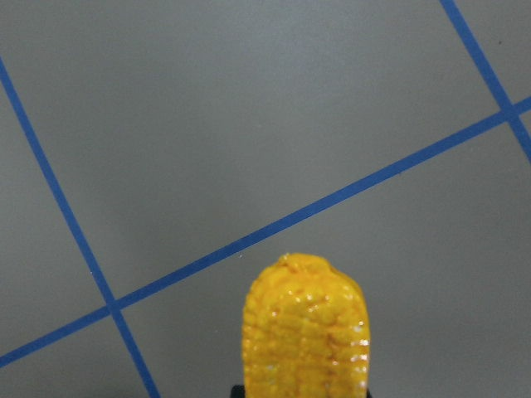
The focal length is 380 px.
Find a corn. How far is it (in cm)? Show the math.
Pixel: (307, 336)
Edges: (243, 325), (368, 325)
Size in the image = 368 - 243 = 125 px
Physical size ≈ 4.3 cm
Depth = focal length · physical size / size in the image = 380 · 4.3 / 125 = 13.1 cm
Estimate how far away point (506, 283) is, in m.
0.322
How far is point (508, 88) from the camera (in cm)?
32.4
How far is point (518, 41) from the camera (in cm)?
32.4
